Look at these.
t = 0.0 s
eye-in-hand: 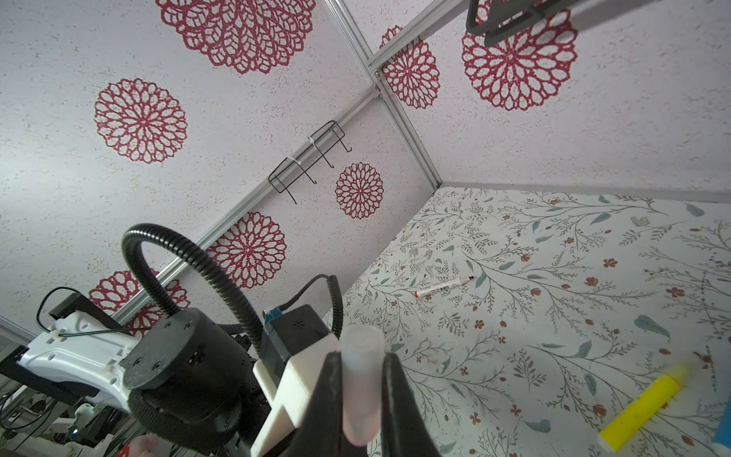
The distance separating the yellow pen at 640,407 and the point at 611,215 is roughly 293 millimeters.
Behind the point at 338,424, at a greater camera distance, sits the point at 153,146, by 530 millimeters.
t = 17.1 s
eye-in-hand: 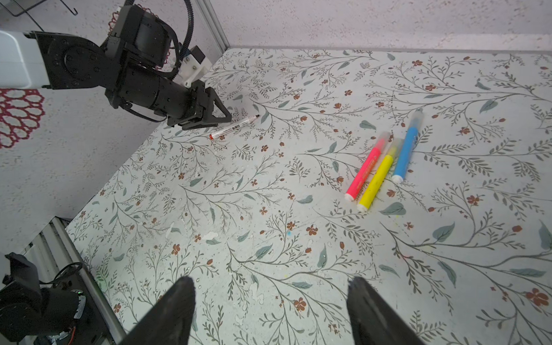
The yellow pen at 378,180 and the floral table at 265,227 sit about 193 millimeters from each other.
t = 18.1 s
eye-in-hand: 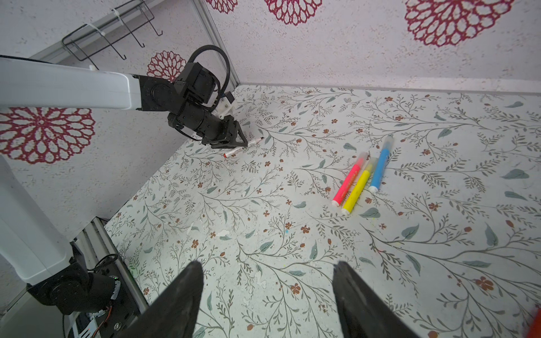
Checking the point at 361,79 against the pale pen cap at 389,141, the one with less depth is the pale pen cap at 389,141.
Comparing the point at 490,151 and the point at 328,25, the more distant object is the point at 328,25.
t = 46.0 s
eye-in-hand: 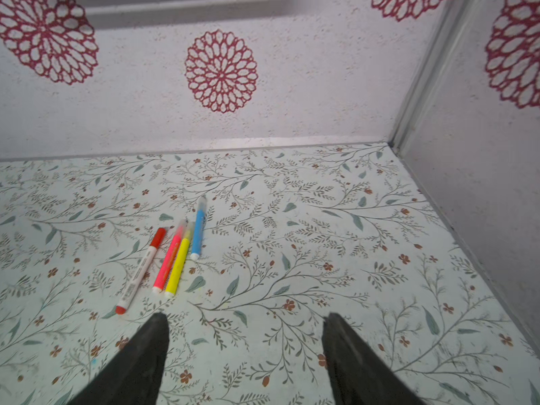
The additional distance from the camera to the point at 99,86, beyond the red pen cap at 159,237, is 94 millimeters.
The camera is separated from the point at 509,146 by 406 millimeters.
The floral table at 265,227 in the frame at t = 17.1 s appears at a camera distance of 380 millimeters.
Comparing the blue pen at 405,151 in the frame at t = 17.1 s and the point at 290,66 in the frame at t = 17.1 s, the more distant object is the point at 290,66 in the frame at t = 17.1 s.
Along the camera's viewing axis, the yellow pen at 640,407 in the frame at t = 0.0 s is 265 millimeters out.
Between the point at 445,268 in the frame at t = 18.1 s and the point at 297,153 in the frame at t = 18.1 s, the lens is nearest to the point at 445,268 in the frame at t = 18.1 s.
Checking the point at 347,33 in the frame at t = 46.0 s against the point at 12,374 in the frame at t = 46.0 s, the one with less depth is the point at 12,374 in the frame at t = 46.0 s.
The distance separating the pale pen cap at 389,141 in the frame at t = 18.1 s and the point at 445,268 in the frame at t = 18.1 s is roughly 235 millimeters.
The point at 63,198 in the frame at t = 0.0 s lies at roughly 543 millimeters from the camera.
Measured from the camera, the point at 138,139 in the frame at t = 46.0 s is 603 millimeters away.
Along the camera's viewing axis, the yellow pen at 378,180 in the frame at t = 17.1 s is 346 millimeters out.
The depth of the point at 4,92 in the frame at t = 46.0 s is 482 millimeters.
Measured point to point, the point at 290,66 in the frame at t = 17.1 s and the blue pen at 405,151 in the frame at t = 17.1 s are 383 millimeters apart.
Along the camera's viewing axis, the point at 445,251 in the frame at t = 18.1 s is 278 millimeters out.
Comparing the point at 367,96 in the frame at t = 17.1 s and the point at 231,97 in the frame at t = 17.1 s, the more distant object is the point at 231,97 in the frame at t = 17.1 s.
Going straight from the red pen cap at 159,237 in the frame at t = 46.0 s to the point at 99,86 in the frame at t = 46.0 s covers 396 millimeters.
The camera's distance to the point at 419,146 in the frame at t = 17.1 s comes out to 365 millimeters.
